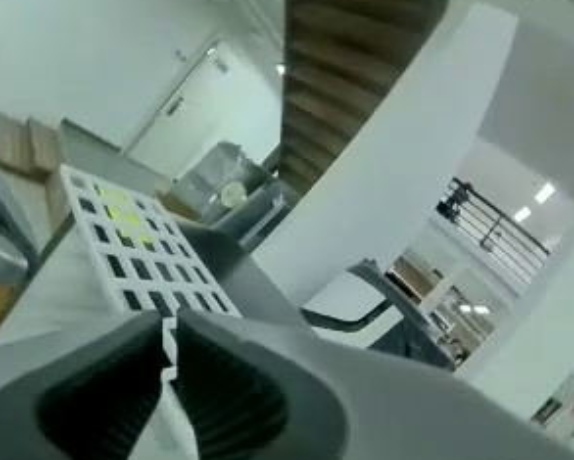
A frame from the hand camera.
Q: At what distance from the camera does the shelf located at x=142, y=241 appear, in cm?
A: 27.8 cm
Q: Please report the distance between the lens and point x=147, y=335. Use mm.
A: 91 mm
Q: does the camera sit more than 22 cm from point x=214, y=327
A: no
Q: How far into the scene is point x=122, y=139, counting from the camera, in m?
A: 3.346 m
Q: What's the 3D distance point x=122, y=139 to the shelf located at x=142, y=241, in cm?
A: 383.2 cm
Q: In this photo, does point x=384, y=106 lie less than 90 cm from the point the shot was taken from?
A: no
